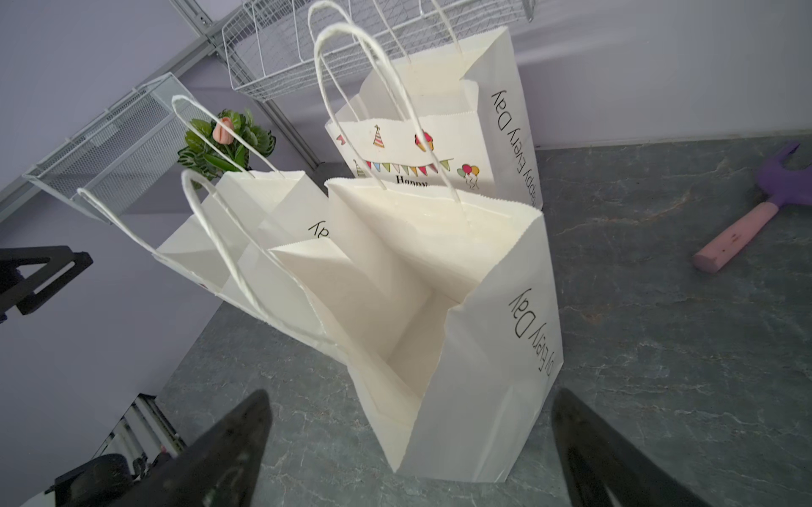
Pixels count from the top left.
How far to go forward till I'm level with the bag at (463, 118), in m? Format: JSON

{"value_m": 0.201}

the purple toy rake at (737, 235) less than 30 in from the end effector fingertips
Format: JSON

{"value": true}

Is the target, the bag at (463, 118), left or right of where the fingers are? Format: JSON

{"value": "right"}

